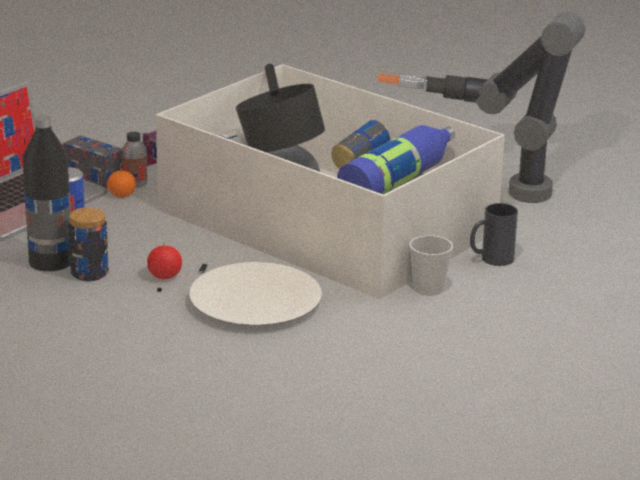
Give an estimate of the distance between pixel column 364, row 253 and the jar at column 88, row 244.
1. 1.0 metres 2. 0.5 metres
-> 2. 0.5 metres
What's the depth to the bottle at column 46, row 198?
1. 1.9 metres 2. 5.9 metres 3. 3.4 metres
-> 3. 3.4 metres
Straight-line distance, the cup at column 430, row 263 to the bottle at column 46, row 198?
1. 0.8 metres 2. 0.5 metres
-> 1. 0.8 metres
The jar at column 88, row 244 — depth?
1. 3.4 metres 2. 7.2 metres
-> 1. 3.4 metres
